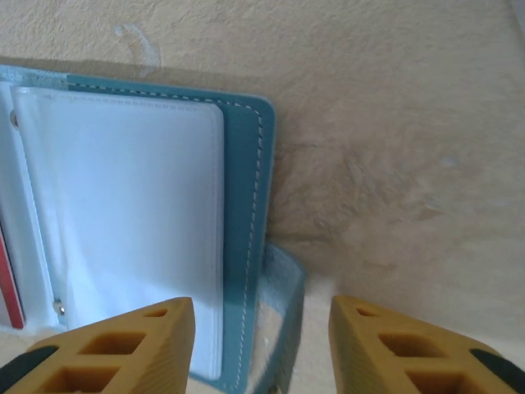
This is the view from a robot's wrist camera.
**Tell me the sideways distance I'd have to cover to line up with the pale pocket @ 123,205. Measure in cm. Round it.**
4 cm left

**Which way, up or down in its own camera frame, should the end effector shift to point directly at the pale pocket @ 123,205?**
up

